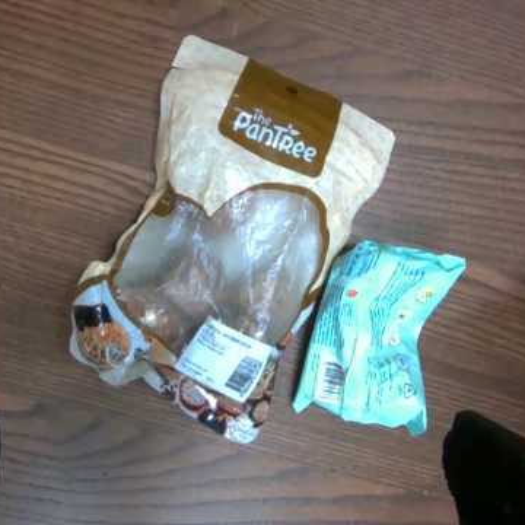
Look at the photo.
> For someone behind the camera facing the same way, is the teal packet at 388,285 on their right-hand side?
Yes.
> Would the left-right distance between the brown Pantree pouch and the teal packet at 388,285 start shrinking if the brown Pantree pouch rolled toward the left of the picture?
No.
